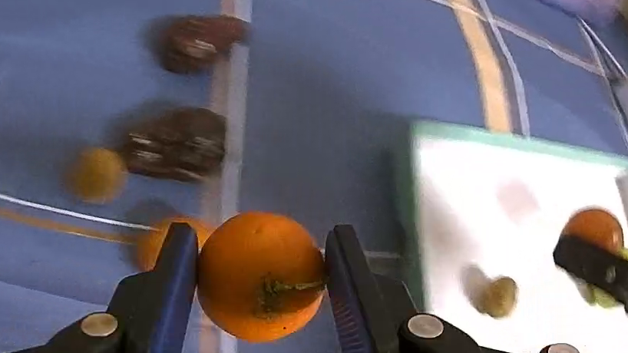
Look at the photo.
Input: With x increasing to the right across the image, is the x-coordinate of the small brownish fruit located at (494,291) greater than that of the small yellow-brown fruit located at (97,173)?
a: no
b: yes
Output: b
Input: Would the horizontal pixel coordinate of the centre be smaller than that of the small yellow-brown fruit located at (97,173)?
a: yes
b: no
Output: b
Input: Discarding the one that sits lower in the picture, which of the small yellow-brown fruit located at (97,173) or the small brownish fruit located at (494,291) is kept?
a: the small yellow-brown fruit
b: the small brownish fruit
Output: a
